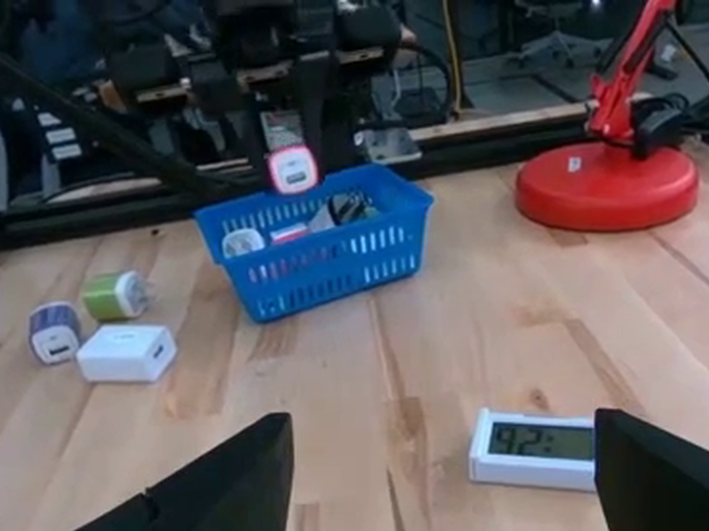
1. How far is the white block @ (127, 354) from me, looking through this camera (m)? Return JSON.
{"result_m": 0.380}
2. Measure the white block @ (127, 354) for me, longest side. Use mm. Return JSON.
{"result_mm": 57}
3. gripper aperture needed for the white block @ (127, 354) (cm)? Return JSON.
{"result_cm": 3.7}
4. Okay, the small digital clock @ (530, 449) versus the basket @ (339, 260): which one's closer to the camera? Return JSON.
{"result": "small digital clock"}
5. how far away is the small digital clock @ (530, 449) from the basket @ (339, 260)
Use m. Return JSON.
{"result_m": 0.201}
